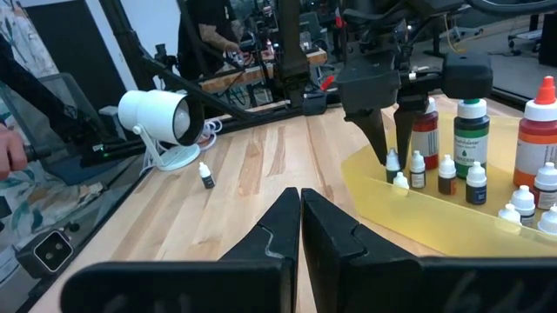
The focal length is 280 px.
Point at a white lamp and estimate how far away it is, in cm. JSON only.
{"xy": [153, 111], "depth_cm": 55.3}
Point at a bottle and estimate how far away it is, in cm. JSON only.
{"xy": [471, 120], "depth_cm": 30.9}
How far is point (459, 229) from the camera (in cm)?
23.5
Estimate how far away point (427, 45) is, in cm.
463.6
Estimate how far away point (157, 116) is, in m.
0.55
